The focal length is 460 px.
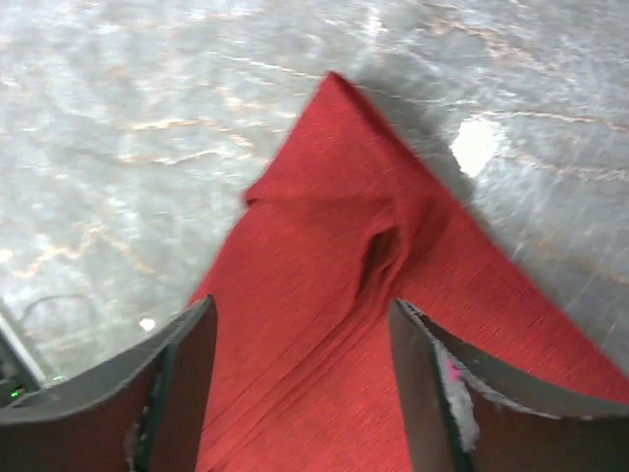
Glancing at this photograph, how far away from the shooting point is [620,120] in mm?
147

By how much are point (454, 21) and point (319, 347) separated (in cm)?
14.9

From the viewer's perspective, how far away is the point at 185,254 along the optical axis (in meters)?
0.28

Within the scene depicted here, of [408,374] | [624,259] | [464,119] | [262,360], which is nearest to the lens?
[408,374]

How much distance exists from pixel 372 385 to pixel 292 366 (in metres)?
0.04

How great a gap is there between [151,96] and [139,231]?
8.8cm

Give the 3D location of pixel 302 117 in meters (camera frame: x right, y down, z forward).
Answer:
(-0.005, -0.051, 0.200)

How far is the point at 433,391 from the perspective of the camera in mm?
97

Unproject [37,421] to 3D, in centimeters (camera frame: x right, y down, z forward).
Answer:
(-3.2, 2.2, 5.2)

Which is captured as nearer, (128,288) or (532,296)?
(532,296)

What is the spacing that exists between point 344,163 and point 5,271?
16.59 inches

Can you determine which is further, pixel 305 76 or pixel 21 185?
pixel 21 185

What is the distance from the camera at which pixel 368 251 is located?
18.8 centimetres

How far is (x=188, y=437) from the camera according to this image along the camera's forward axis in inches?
4.37

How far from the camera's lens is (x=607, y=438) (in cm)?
4.6

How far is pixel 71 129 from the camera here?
33.8cm

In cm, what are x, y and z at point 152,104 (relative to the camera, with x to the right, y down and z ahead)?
(-9.8, -8.0, 27.9)

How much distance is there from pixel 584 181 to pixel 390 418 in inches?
5.13

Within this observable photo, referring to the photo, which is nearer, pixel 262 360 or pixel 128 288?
pixel 262 360

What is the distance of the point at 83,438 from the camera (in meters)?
0.06

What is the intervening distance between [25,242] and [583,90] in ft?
1.45

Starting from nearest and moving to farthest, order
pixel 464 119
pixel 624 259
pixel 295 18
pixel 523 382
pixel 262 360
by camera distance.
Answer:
1. pixel 523 382
2. pixel 624 259
3. pixel 464 119
4. pixel 295 18
5. pixel 262 360

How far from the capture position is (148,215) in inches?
11.75
